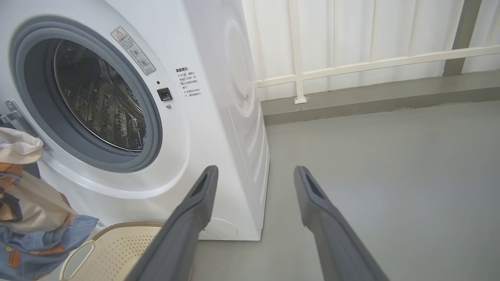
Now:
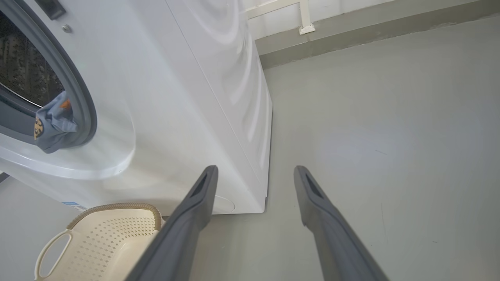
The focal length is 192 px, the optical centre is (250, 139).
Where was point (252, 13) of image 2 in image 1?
[260, 84]
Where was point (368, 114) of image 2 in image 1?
[343, 171]
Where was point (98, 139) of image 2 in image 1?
[150, 167]
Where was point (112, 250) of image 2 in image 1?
[121, 266]
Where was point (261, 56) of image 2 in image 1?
[265, 116]
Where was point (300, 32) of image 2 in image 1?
[295, 102]
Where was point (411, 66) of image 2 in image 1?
[378, 138]
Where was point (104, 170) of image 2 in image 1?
[144, 192]
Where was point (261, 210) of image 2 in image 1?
[258, 239]
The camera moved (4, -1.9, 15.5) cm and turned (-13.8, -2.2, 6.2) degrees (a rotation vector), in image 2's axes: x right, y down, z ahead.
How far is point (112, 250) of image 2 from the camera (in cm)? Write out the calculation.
Match in image 1: (121, 266)
Lens distortion: too large to triangulate
Estimated depth ~ 49.8 cm
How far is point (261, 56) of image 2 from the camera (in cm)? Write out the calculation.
Match in image 1: (265, 116)
Lens distortion: small
With the camera's turn undone = (265, 116) rotated by (13.8, 2.2, -6.2) degrees = (268, 65)
Parallax in y = 65 - 56 = 9 px, too small to triangulate
Estimated depth ~ 86.3 cm
